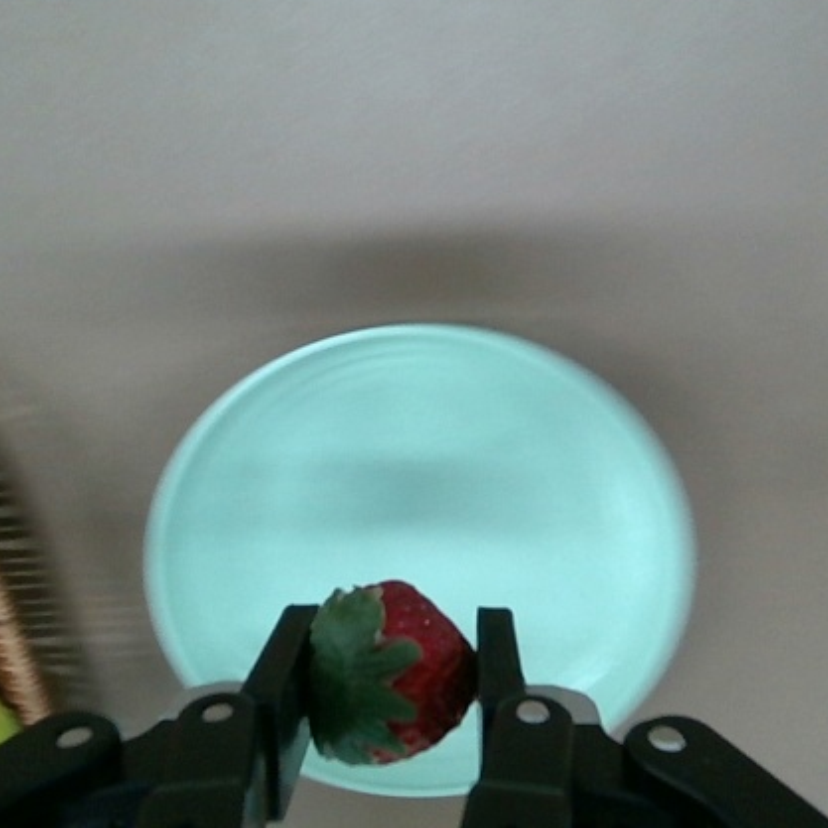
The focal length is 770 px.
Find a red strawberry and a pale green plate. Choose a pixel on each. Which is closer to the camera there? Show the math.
Red strawberry: pixel (392, 672), depth: about 13.0 cm
Pale green plate: pixel (437, 451), depth: about 29.2 cm
Comparison: 13.0 < 29.2
Closer: red strawberry
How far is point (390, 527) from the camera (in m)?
0.300
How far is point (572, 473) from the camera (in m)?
0.293
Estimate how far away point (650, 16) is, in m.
0.254
